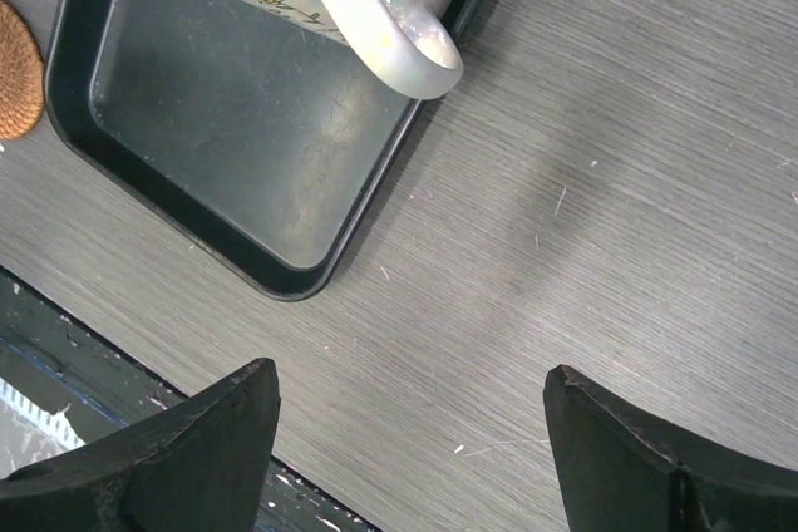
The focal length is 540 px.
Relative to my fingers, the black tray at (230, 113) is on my left.
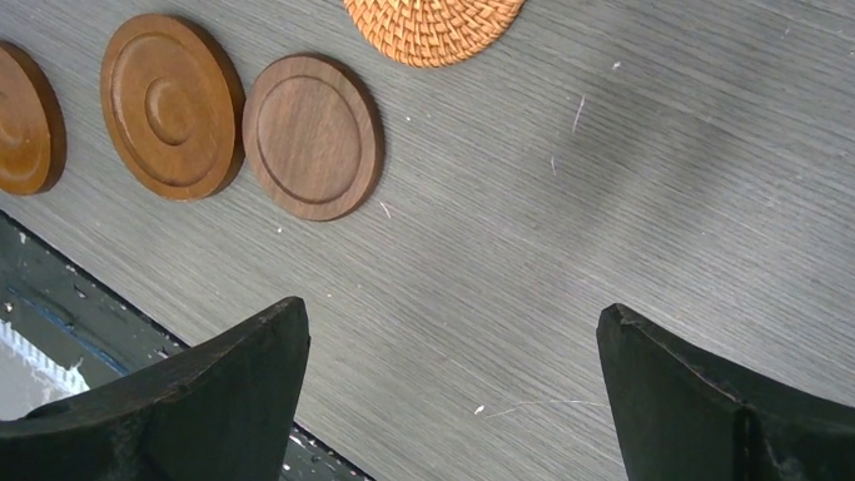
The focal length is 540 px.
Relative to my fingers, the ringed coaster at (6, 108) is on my left.
